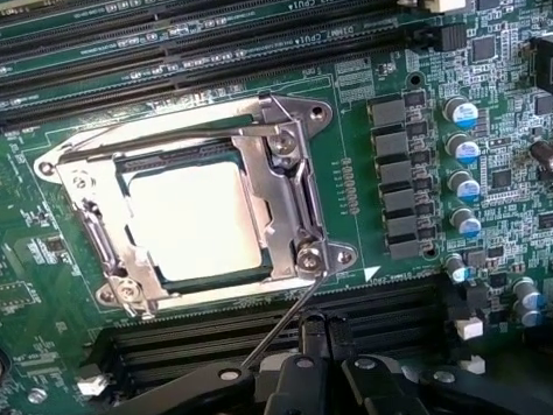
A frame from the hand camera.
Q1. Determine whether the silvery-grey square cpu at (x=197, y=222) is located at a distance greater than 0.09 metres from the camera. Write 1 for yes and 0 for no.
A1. 1

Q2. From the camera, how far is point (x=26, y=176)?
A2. 16.2 centimetres

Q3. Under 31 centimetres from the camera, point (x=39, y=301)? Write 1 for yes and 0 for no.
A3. 1

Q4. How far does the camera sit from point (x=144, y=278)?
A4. 17.2 centimetres

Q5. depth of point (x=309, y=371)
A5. 10.3 centimetres

